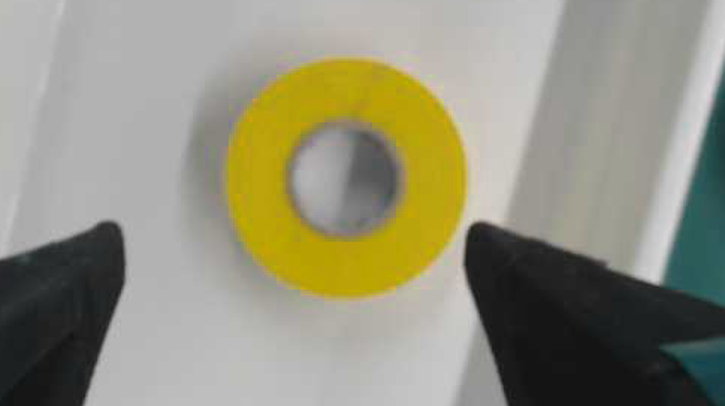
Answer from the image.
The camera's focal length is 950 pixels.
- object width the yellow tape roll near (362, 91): 7.3 centimeters
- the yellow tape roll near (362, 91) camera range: 28.7 centimeters
